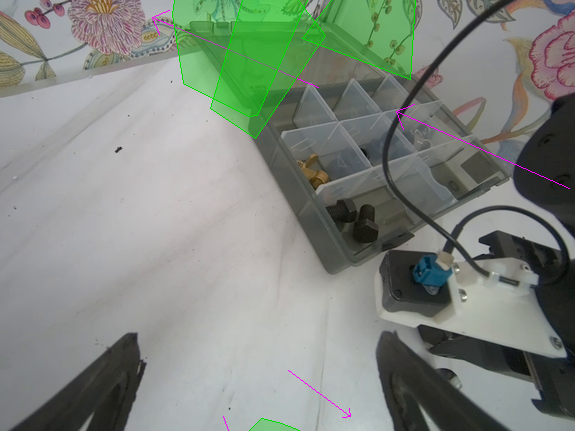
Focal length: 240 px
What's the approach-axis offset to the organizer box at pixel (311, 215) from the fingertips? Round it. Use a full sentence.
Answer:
For the fingertips to be even with the organizer box at pixel (311, 215), the arm must advance 14 cm.
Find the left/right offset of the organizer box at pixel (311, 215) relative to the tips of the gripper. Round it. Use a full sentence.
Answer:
Relative to the jaws, the side-to-side position of the organizer box at pixel (311, 215) is 5 cm right.
